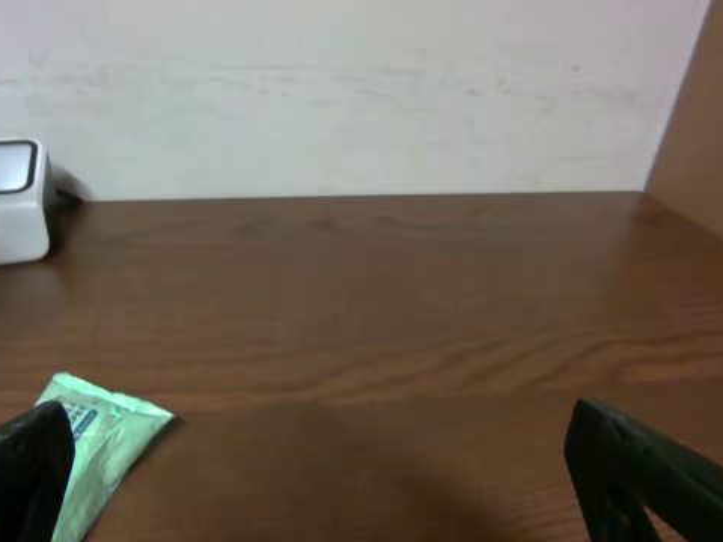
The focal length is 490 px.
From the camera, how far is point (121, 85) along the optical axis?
1.618 ft

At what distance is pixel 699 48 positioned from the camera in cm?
59.6

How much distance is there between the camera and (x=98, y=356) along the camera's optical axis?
33.3 cm

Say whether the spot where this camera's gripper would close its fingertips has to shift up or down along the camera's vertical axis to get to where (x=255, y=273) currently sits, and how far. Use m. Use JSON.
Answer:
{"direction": "up", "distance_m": 0.032}

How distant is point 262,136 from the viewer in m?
0.55

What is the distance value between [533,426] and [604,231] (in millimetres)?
335

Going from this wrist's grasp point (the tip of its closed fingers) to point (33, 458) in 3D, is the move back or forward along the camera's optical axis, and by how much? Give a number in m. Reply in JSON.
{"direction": "back", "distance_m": 0.021}

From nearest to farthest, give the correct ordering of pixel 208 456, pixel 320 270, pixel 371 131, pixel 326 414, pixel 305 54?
pixel 208 456, pixel 326 414, pixel 320 270, pixel 305 54, pixel 371 131

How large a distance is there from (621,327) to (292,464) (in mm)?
295

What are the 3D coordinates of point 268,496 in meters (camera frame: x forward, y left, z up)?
(0.258, 0.050, -0.121)

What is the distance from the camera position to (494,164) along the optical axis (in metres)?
0.63

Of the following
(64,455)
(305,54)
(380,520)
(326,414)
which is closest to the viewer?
(64,455)

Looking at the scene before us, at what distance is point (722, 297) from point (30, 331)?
59.0 centimetres

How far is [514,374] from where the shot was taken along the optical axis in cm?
35.9

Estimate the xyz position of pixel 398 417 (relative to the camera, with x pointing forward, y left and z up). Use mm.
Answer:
(313, -22, -93)

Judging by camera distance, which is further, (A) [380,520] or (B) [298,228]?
(B) [298,228]

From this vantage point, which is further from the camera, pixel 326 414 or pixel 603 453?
pixel 326 414

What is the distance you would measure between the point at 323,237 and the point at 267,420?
25.1 cm

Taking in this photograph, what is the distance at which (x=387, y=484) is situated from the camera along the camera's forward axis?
0.27 m

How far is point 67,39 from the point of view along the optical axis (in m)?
0.46

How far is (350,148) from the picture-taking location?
1.903 feet

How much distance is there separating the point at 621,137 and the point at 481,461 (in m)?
0.52

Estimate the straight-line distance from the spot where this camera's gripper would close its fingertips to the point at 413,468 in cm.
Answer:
20.8

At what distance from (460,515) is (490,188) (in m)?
0.46

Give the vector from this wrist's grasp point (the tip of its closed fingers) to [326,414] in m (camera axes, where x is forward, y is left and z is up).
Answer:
(0.215, 0.013, -0.057)

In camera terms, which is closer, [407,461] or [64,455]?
[64,455]

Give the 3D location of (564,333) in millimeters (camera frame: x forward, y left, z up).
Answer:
(405, -159, -50)
